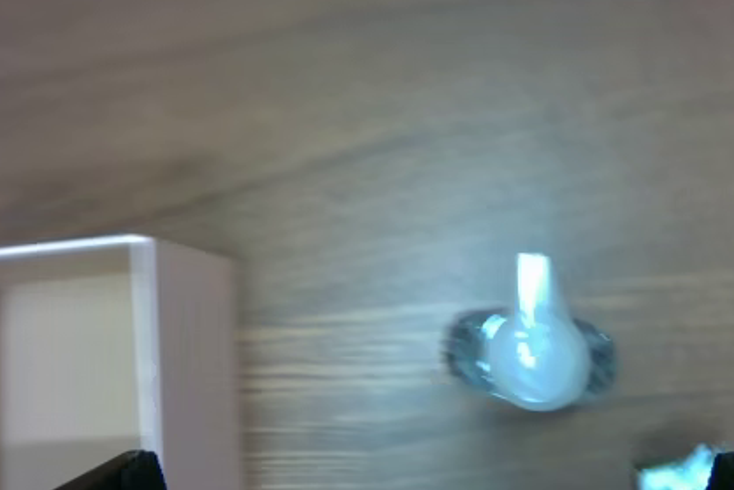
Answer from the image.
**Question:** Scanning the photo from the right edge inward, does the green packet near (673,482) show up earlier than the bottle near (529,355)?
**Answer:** Yes.

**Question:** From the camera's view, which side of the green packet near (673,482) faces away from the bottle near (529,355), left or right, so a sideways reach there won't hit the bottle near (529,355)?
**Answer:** Right.

